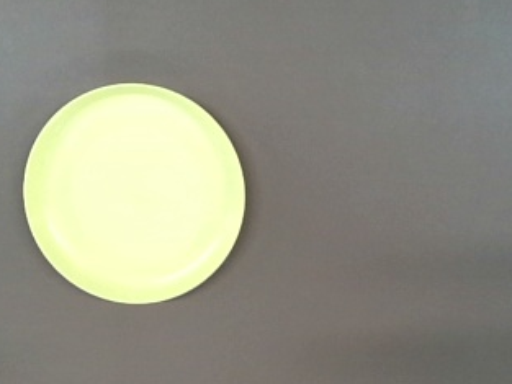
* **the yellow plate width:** 7.3 inches
